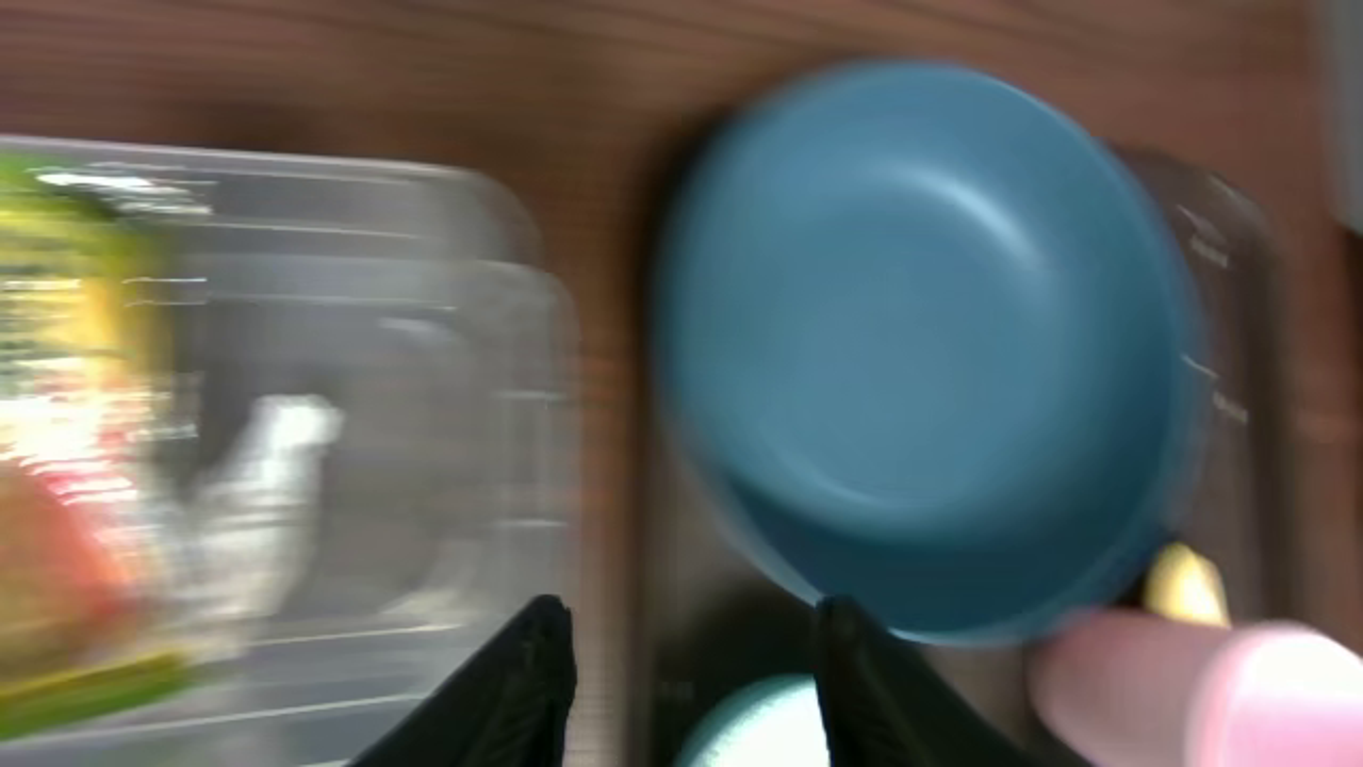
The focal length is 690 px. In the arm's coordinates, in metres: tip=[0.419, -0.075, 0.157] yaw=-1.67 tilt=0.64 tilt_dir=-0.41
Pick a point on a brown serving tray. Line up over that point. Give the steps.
Brown serving tray: pixel (714, 608)
Where the gripper would land: (580, 540)
Error right in the image ≈ 0.051 m
Error up in the image ≈ -0.025 m
Image right, in the arm's axes = (cos(yaw), sin(yaw)) = (cos(-1.67), sin(-1.67)) = (-0.099, -0.995)
Image up, in the arm's axes = (-sin(yaw), cos(yaw)) = (0.995, -0.099)
Move = error right × image right + error up × image up = 0.051 × (-0.099, -0.995) + (-0.025) × (0.995, -0.099) = (-0.030, -0.048) m
Goal = tip + move = (0.419, -0.075) + (-0.030, -0.048) = (0.389, -0.123) m
Distance to move = √((-0.030)² + (-0.048)²) = 0.057 m
Lined up before moving (within 0.02 m)? 0.057 ≥ 0.02, so no
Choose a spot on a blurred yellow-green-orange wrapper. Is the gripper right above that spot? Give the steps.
Blurred yellow-green-orange wrapper: pixel (62, 320)
Where the gripper would land: (580, 540)
Error right in the image ≈ -0.124 m
Error up in the image ≈ 0.055 m
Image right, in the arm's axes = (cos(yaw), sin(yaw)) = (cos(-1.67), sin(-1.67)) = (-0.099, -0.995)
Image up, in the arm's axes = (-sin(yaw), cos(yaw)) = (0.995, -0.099)
Move = error right × image right + error up × image up = -0.124 × (-0.099, -0.995) + 0.055 × (0.995, -0.099) = (0.067, 0.118) m
Goal = tip + move = (0.419, -0.075) + (0.067, 0.118) = (0.486, 0.043) m
Distance to move = √(0.067² + 0.118²) = 0.136 m
Lined up (within 0.02 m)? 0.136 ≥ 0.02, so no
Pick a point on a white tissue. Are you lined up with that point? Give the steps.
White tissue: pixel (269, 488)
Where the gripper would land: (580, 540)
Error right in the image ≈ -0.095 m
Error up in the image ≈ 0.018 m
Image right, in the arm's axes = (cos(yaw), sin(yaw)) = (cos(-1.67), sin(-1.67)) = (-0.099, -0.995)
Image up, in the arm's axes = (-sin(yaw), cos(yaw)) = (0.995, -0.099)
Move = error right × image right + error up × image up = -0.095 × (-0.099, -0.995) + 0.018 × (0.995, -0.099) = (0.027, 0.093) m
Goal = tip + move = (0.419, -0.075) + (0.027, 0.093) = (0.446, 0.018) m
Distance to move = √(0.027² + 0.093²) = 0.097 m
Lined up (within 0.02 m)? 0.097 ≥ 0.02, so no
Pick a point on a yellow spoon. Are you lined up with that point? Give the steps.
Yellow spoon: pixel (1183, 580)
Where the gripper would land: (580, 540)
Error right in the image ≈ 0.254 m
Error up in the image ≈ -0.017 m
Image right, in the arm's axes = (cos(yaw), sin(yaw)) = (cos(-1.67), sin(-1.67)) = (-0.099, -0.995)
Image up, in the arm's axes = (-sin(yaw), cos(yaw)) = (0.995, -0.099)
Move = error right × image right + error up × image up = 0.254 × (-0.099, -0.995) + (-0.017) × (0.995, -0.099) = (-0.042, -0.251) m
Goal = tip + move = (0.419, -0.075) + (-0.042, -0.251) = (0.377, -0.326) m
Distance to move = √((-0.042)² + (-0.251)²) = 0.254 m
Lined up (within 0.02 m)? 0.254 ≥ 0.02, so no
